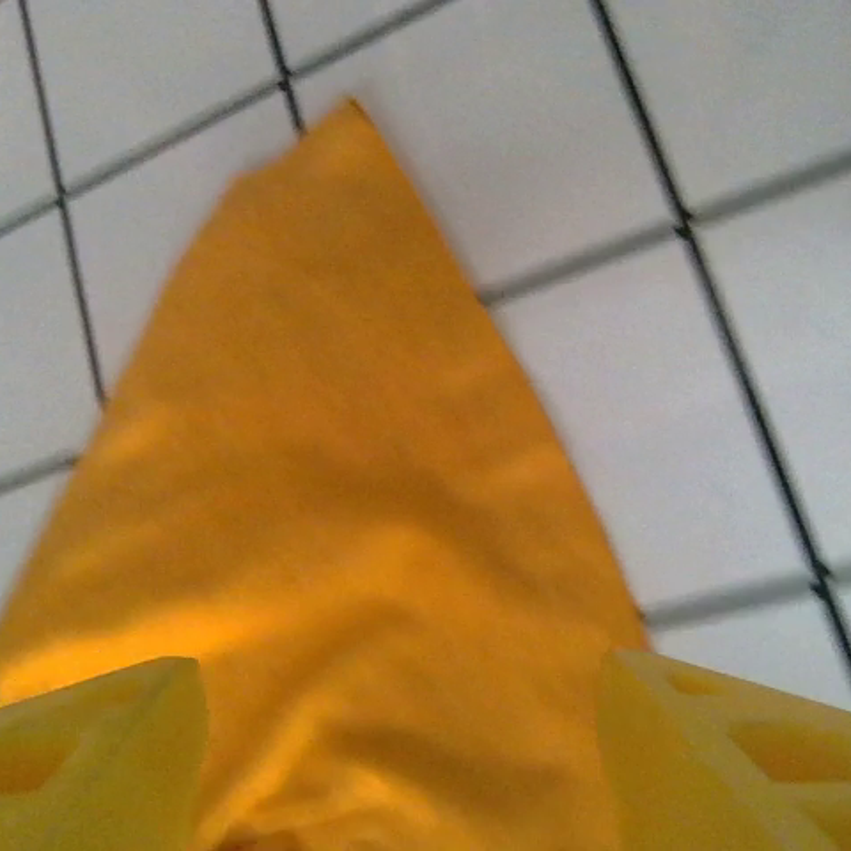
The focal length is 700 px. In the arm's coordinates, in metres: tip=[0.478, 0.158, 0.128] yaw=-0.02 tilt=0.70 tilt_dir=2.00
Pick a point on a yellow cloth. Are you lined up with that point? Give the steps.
Yellow cloth: at (323, 500)
Spot straight below the gripper: (533, 612)
Gap right in the picture ≈ -0.062 m
Gap up in the picture ≈ 0.034 m
Picture right, in the arm's axes = (cos(yaw), sin(yaw)) = (cos(-0.02), sin(-0.02)) = (1.000, -0.020)
Picture up, in the arm's axes = (-sin(yaw), cos(yaw)) = (0.020, 1.000)
Move = gap right × picture right + gap up × picture up = -0.062 × (1.000, -0.020) + 0.034 × (0.020, 1.000) = (-0.061, 0.035) m
New position = tip + move = (0.478, 0.158) + (-0.061, 0.035) = (0.417, 0.193) m
Length of the move = √((-0.061)² + 0.035²) = 0.070 m
Lined up (within 0.02 m)? 0.070 ≥ 0.02, so no
